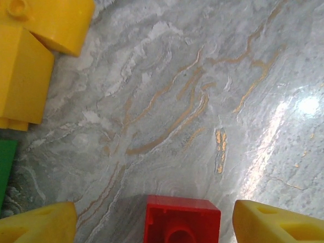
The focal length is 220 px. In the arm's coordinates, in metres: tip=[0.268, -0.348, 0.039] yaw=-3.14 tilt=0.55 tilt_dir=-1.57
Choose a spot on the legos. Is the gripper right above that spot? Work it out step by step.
Legos: pixel (181, 231)
Spot straight below the gripper: (153, 212)
Error right in the image ≈ 0.012 m
Error up in the image ≈ -0.009 m
Image right, in the arm's axes = (cos(yaw), sin(yaw)) = (cos(-3.14), sin(-3.14)) = (-1.000, -0.002)
Image up, in the arm's axes = (-sin(yaw), cos(yaw)) = (0.002, -1.000)
Move = error right × image right + error up × image up = 0.012 × (-1.000, -0.002) + (-0.009) × (0.002, -1.000) = (-0.012, 0.009) m
Target = tip + move = (0.268, -0.348) + (-0.012, 0.009) = (0.256, -0.339) m
Length of the move = √((-0.012)² + 0.009²) = 0.015 m
Lined up (within 0.02 m)? 0.015 < 0.02, so yes
